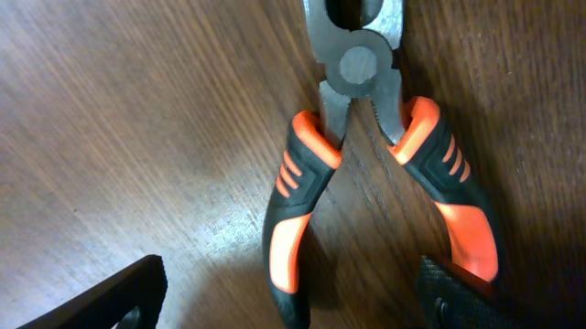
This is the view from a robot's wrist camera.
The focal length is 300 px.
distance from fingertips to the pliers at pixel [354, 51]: 6.7cm.
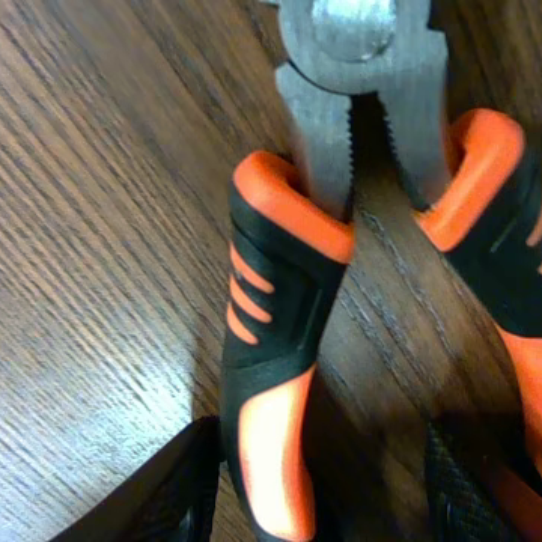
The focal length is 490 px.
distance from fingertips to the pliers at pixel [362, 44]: 7.2cm.
